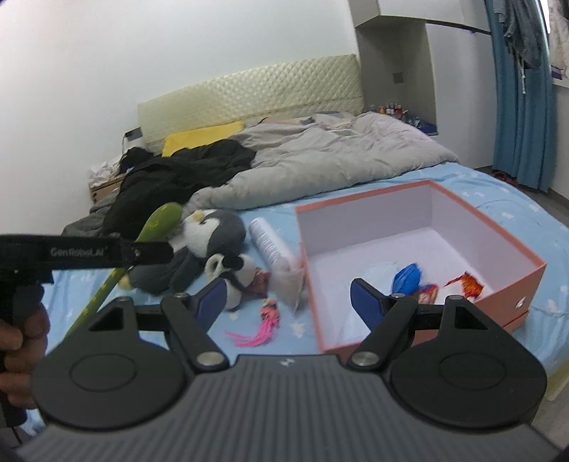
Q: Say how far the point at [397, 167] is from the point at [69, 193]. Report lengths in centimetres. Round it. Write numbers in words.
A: Two hundred nine centimetres
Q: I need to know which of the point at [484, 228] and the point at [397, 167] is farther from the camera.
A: The point at [397, 167]
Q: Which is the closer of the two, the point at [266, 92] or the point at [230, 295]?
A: The point at [230, 295]
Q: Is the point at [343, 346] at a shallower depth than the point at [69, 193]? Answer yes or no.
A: Yes
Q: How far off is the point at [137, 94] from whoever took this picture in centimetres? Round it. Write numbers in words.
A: One hundred seventy-eight centimetres
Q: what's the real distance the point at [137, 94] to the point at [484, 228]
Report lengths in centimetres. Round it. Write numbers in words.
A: Two hundred forty centimetres
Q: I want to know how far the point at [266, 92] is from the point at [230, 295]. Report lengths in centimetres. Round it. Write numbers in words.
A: One hundred seventy-nine centimetres
